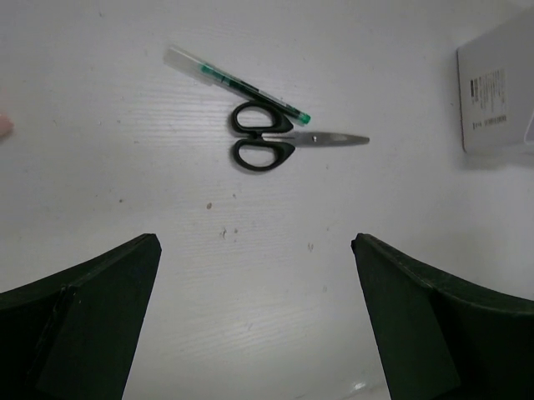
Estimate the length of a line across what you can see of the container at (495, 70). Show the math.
Actual span ≈ 13.9 cm
Edges: (495, 27), (495, 147)
Span in pixels = 147 − 27 = 120 px
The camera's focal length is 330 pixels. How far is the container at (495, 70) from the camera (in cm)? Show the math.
Distance = focal length × actual span ÷ span in pixels = 330 × 13.9 ÷ 120 = 38.2 cm
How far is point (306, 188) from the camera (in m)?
0.325
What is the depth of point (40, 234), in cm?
23.4
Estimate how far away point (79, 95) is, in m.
0.247
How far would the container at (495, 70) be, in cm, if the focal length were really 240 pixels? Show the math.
Distance = focal length × actual span ÷ span in pixels = 240 × 13.9 ÷ 120 = 27.8 cm
